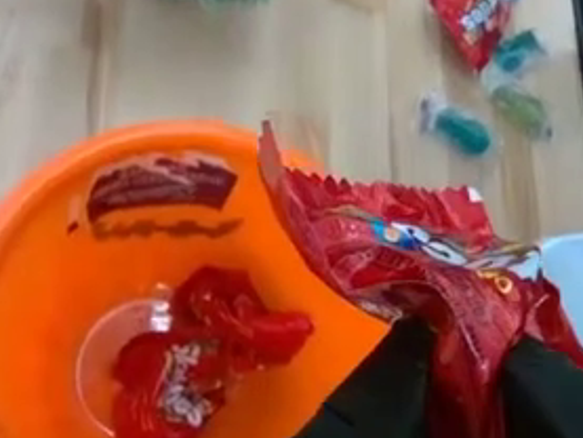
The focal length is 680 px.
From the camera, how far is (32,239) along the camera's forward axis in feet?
0.869

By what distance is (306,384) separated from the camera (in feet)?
1.093

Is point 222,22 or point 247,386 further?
point 222,22

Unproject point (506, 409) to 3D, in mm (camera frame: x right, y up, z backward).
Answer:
(28, -25, -87)

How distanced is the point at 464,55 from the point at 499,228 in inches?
5.28

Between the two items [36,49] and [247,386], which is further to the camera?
[36,49]

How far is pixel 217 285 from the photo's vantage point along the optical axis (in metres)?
0.353

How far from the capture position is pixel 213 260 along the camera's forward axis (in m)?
0.356

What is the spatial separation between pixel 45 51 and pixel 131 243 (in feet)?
0.442

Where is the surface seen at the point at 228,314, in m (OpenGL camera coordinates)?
(-0.030, -0.048, -0.346)

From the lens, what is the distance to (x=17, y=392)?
0.274 m

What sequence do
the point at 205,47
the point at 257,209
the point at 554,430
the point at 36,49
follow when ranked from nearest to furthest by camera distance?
the point at 554,430, the point at 257,209, the point at 36,49, the point at 205,47

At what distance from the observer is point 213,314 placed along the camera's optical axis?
1.145ft

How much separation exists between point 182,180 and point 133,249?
67 mm

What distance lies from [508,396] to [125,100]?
360 millimetres

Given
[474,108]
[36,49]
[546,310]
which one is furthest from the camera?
[474,108]

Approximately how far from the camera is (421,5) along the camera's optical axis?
1.667 ft

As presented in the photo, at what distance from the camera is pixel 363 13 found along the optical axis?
487mm

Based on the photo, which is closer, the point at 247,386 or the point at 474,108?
the point at 247,386

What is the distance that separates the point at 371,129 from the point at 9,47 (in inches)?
8.58

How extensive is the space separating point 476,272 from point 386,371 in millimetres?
33

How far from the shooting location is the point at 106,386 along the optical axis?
355mm

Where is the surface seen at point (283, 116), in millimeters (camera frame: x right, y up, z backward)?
(-4, 65, -443)
